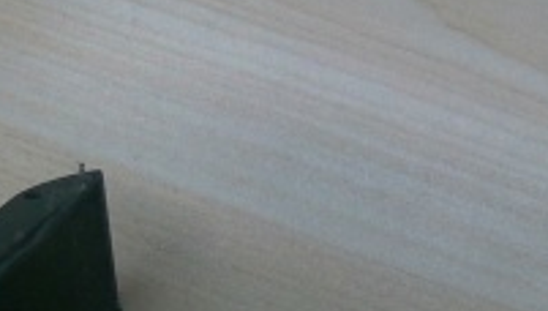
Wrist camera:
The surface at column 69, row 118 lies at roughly 5 inches from the camera.
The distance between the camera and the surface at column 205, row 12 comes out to 5 inches.
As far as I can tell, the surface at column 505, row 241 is 4 inches from the camera.
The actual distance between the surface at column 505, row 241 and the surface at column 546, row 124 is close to 1 inch.
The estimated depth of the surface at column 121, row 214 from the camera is 4 inches.
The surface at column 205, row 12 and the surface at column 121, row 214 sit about 2 inches from each other.
